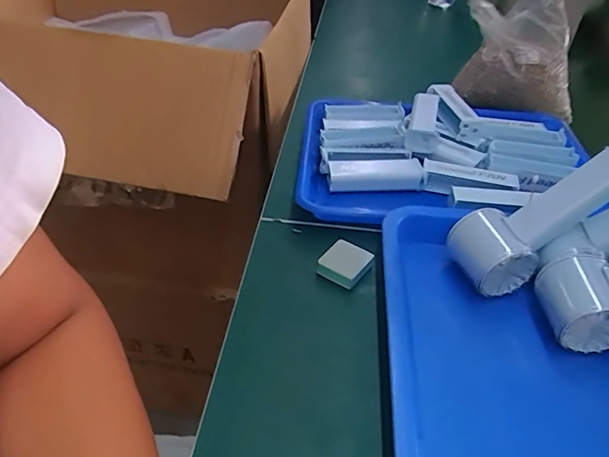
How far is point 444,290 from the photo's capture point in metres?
0.442

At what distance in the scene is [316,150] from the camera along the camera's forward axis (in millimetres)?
576

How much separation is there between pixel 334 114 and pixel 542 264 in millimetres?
325

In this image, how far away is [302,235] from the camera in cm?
48.9

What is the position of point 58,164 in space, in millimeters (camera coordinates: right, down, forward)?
(-135, -35, 267)

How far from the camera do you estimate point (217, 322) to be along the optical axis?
863 millimetres

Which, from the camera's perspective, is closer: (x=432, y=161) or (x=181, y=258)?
(x=432, y=161)

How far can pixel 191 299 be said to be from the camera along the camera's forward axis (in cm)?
85.5

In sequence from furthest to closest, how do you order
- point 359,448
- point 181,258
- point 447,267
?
point 181,258
point 447,267
point 359,448

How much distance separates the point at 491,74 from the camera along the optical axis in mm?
685

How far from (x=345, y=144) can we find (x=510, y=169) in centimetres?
18.6

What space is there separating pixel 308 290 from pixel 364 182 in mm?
155

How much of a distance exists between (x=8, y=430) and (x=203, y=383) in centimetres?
75.1

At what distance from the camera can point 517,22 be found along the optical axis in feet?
2.265

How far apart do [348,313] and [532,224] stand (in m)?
0.172

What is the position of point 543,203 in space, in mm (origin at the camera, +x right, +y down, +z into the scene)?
(200, -21, 405)

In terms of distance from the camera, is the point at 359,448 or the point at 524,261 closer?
the point at 359,448

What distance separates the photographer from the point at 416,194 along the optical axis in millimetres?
538

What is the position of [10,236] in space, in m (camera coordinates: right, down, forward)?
(-0.148, 0.004, 0.245)

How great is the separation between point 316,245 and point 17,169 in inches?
11.20

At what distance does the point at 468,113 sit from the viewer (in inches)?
23.18

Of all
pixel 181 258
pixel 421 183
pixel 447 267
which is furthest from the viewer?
pixel 181 258

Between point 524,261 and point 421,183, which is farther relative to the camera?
point 421,183
